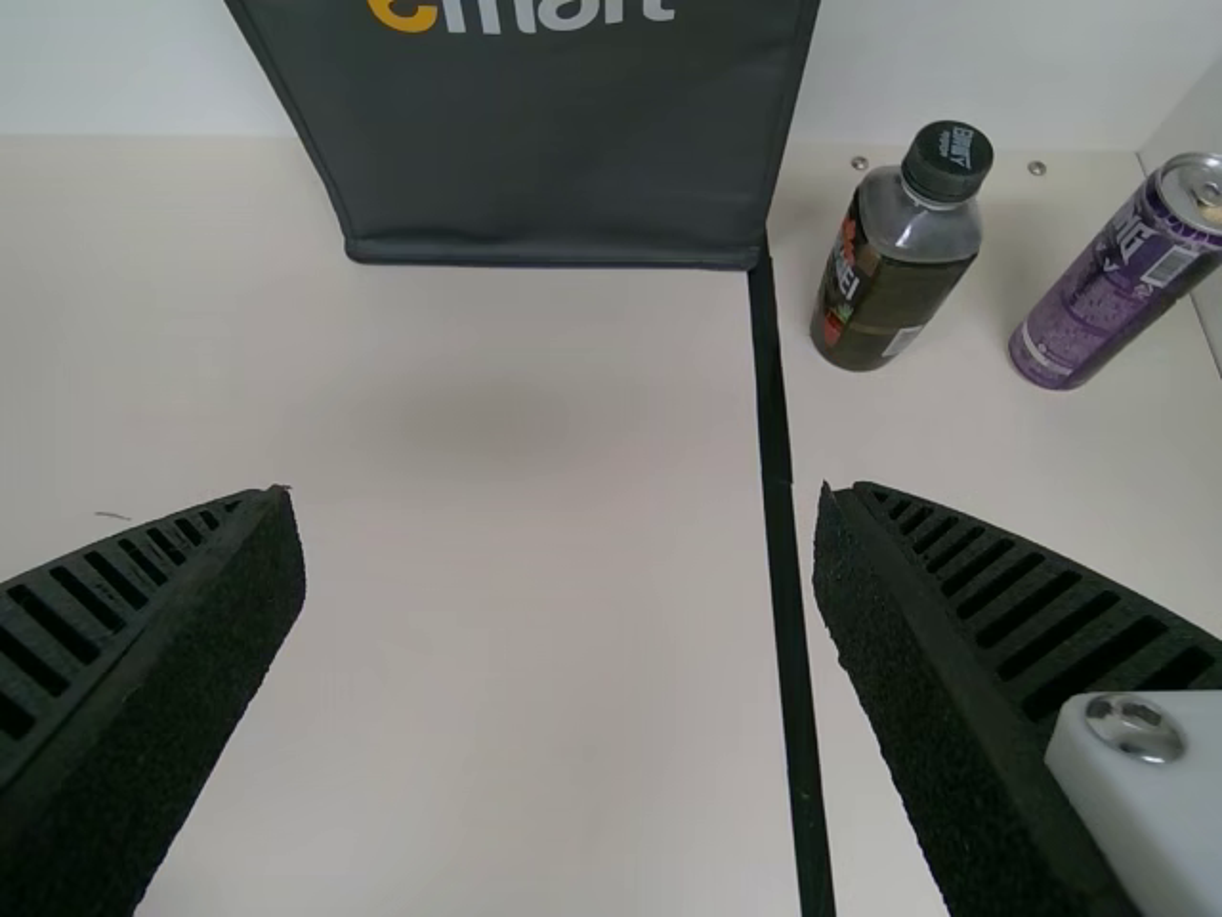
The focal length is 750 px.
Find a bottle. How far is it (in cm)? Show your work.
Location: (898, 256)
Endpoints: (842, 221), (966, 270)
Span in the image = sqrt((966 - 842)^2 + (270 - 221)^2) = 133 px
Real span: about 7.4 cm
Distance from the camera = focal length * real span / span in the image = 750 * 7.4 / 133 = 41.7 cm
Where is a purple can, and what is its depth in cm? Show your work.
Location: (1117, 277)
Endpoints: (1094, 238), (1166, 310)
Span in the image = sqrt((1166 - 1094)^2 + (310 - 238)^2) = 102 px
Real span: about 5.6 cm
Distance from the camera = focal length * real span / span in the image = 750 * 5.6 / 102 = 41.2 cm
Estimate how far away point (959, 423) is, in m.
0.499
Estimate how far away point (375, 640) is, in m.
0.428
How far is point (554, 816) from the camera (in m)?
0.391
